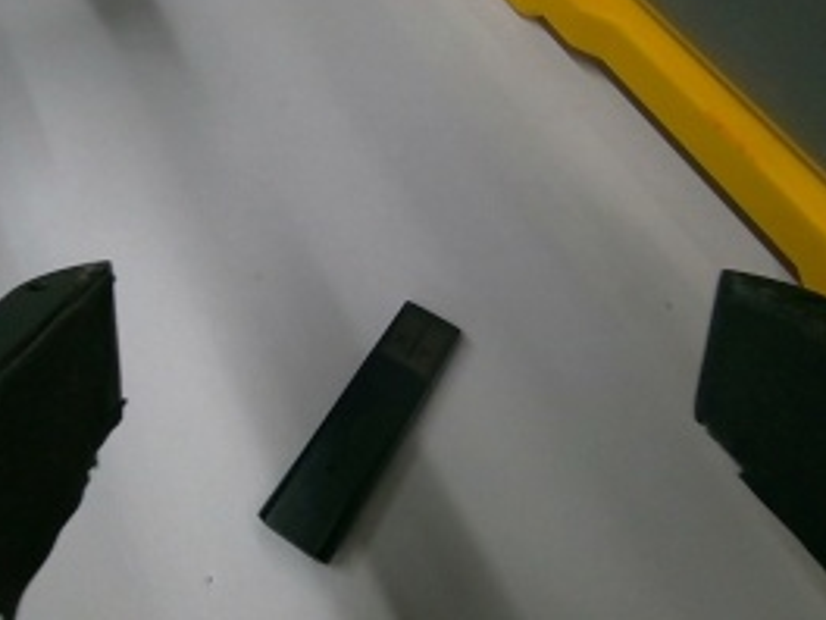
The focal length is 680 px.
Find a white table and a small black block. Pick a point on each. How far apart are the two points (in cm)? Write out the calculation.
White table: at (226, 151), depth ≈ 20.6 cm
Small black block: at (361, 430), depth ≈ 15.4 cm
Gap in the image plane ≈ 8.0 cm
Depth gap = 20.6 - 15.4 = 5.2 cm
Straight-line distance = sqrt(gap in the image plane^2 + depth gap^2) = sqrt(8.0^2 + 5.2^2) = 9.5 cm
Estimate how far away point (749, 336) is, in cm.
8.1
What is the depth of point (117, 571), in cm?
15.3
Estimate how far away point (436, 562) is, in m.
0.148
